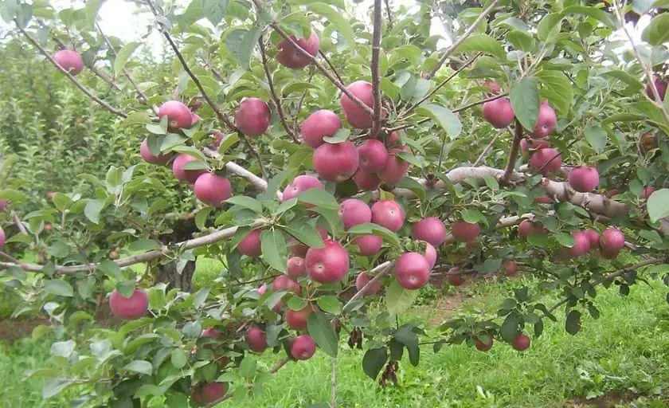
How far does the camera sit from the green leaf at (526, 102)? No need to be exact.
Its depth is about 1.4 meters.

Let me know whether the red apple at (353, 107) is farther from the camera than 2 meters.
No

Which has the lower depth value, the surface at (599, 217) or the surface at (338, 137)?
I'd say the surface at (338, 137).

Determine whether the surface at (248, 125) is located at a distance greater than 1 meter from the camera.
Yes

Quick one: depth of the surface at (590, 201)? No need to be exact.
Close to 2.1 meters.

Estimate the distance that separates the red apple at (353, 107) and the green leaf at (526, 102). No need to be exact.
Somewhere around 0.3 meters.

